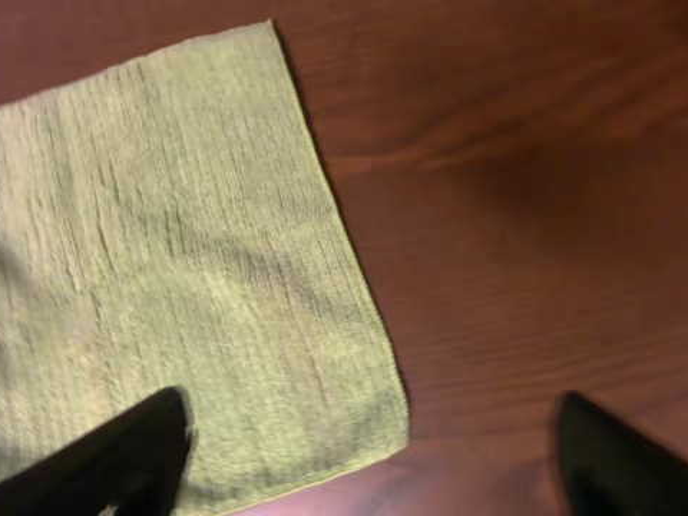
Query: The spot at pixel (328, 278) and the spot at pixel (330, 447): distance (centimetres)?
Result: ~10.0 cm
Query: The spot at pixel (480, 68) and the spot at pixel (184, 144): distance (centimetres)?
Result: ~20.2 cm
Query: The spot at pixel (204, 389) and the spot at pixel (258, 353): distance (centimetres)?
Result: ~4.0 cm
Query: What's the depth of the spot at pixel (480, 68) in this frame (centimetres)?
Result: ~29.6 cm
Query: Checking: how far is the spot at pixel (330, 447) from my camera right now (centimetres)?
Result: ~27.5 cm
